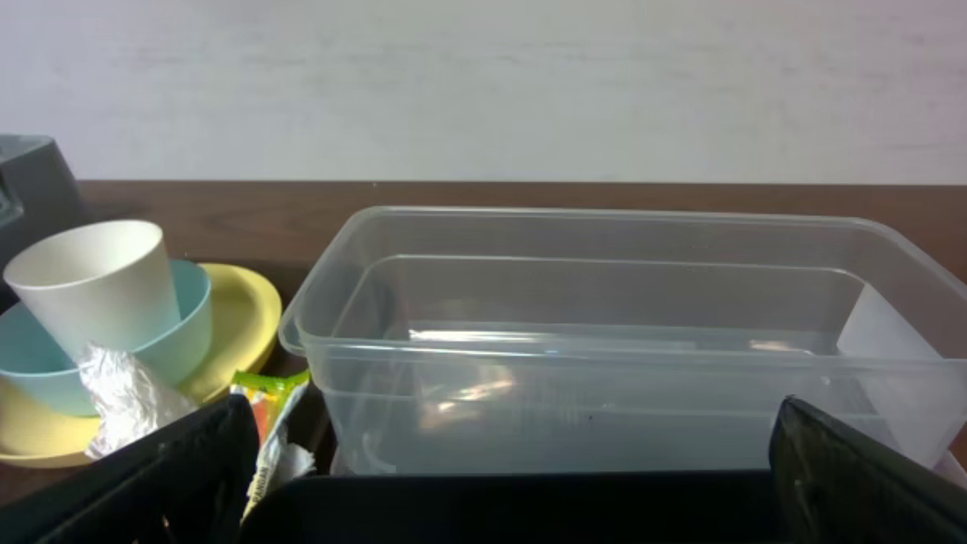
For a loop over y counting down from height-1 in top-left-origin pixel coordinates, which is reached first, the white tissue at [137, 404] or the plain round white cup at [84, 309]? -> the white tissue
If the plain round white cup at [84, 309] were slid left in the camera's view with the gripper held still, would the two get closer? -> no
